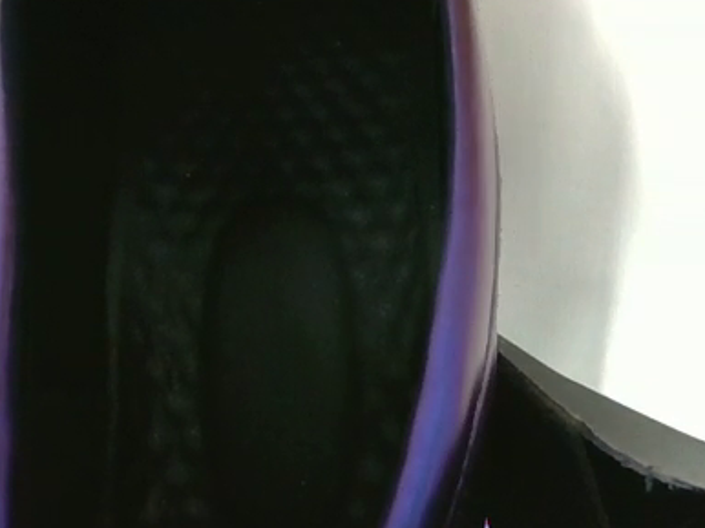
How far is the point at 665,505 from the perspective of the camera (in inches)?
2.81

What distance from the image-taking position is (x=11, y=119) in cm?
9.9

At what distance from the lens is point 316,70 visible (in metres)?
0.140

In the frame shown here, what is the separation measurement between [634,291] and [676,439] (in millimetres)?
99

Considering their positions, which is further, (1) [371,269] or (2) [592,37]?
(2) [592,37]

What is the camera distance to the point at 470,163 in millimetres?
104

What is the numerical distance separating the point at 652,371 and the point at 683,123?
0.203 ft

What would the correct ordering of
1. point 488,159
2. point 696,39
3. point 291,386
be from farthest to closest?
1. point 696,39
2. point 291,386
3. point 488,159

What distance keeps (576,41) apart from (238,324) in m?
0.119

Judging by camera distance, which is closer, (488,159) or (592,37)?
(488,159)

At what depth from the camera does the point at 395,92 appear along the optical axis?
137mm

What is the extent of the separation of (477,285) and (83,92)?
0.242ft

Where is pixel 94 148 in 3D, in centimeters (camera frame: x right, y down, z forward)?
(-4.5, -2.0, 12.1)

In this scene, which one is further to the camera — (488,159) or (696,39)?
(696,39)

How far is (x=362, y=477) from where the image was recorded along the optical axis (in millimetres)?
122

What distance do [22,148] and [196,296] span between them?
0.140 feet

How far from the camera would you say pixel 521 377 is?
115mm

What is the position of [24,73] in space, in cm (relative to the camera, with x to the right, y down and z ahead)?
(-5.0, -2.9, 10.3)

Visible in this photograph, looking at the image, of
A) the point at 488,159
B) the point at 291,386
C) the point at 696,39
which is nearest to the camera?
the point at 488,159

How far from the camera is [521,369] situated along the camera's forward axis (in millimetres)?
118

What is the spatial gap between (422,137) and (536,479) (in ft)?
0.206

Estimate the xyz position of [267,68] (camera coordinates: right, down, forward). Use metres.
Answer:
(-0.017, -0.039, 0.141)

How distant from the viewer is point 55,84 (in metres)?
0.111
